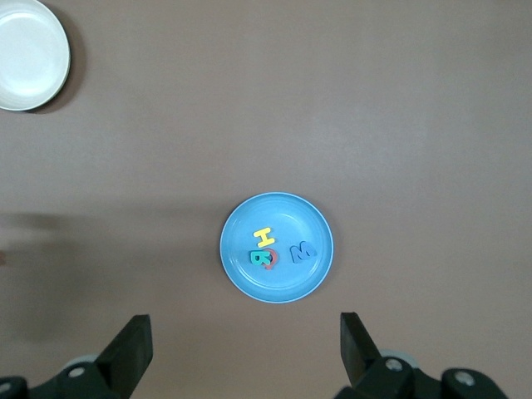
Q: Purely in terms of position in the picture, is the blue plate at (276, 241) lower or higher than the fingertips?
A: higher
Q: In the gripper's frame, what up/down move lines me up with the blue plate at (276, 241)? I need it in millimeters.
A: 61 down
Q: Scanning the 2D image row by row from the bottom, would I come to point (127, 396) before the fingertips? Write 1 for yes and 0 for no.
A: 1
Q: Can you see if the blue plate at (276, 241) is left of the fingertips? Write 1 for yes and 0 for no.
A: 0
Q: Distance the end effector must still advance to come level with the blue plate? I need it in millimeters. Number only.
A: 409
